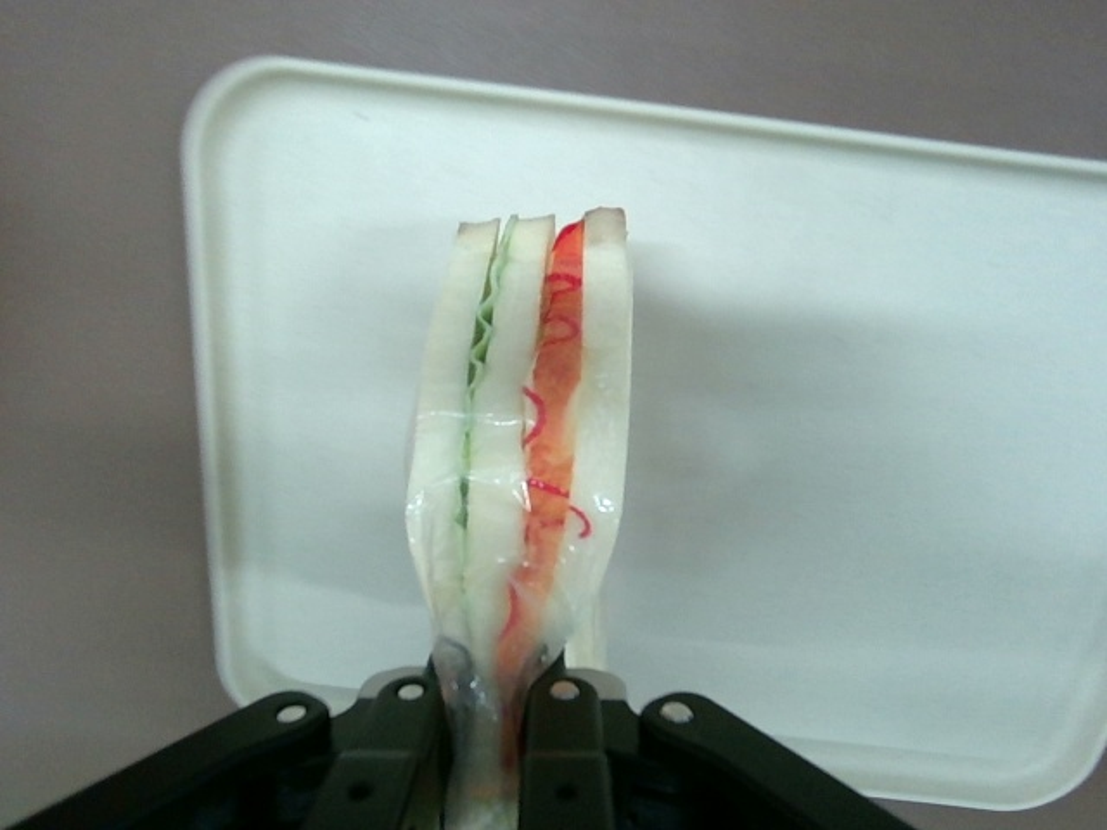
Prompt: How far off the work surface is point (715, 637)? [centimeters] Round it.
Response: 0 centimeters

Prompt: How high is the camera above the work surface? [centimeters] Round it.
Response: 24 centimeters

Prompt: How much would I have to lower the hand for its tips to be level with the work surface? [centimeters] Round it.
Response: 10 centimeters

